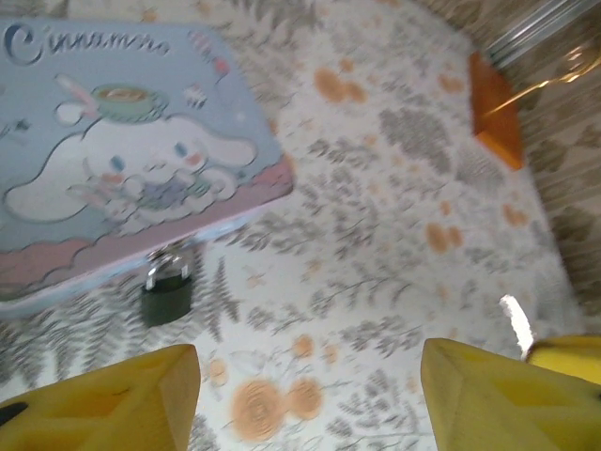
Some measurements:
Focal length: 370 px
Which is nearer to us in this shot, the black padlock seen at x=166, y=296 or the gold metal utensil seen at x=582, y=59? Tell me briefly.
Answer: Closer: the black padlock
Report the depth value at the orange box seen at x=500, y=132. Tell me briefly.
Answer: Estimated at 62.2 centimeters.
